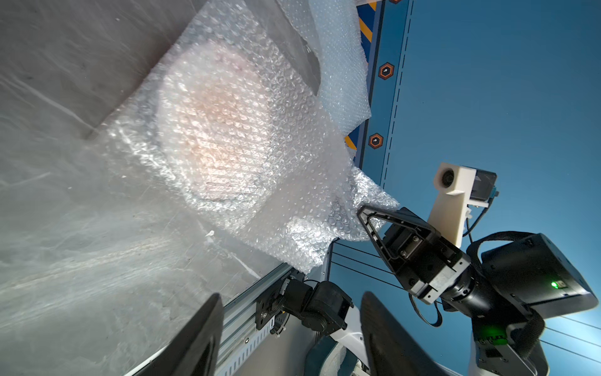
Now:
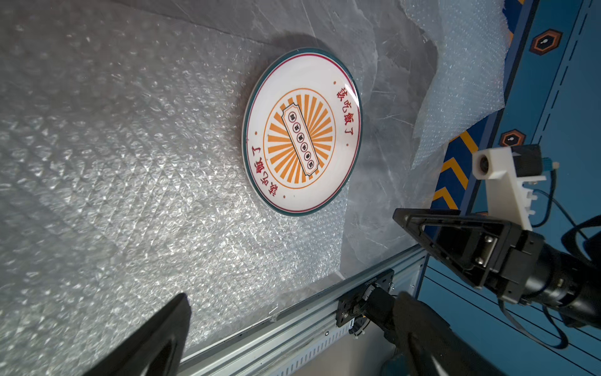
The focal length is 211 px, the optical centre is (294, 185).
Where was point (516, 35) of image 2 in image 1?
[369, 63]
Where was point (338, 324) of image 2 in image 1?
[258, 327]
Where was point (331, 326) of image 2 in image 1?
[251, 331]
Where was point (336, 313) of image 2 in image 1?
[255, 316]
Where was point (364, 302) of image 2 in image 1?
[281, 297]
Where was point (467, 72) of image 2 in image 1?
[342, 84]
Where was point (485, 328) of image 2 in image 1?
[376, 290]
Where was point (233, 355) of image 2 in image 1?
out of view
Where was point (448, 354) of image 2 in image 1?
on the gripper
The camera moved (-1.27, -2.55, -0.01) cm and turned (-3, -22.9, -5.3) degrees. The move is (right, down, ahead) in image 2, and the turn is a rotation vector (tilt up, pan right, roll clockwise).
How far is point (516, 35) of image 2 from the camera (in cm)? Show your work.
In image 1: (369, 63)
Lens distortion: small, but non-square pixels can throw off triangulation
Estimated depth ~ 48.8 cm
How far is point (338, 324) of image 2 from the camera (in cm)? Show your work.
In image 1: (258, 327)
Lens distortion: small, but non-square pixels can throw off triangulation
Estimated depth ~ 43.6 cm
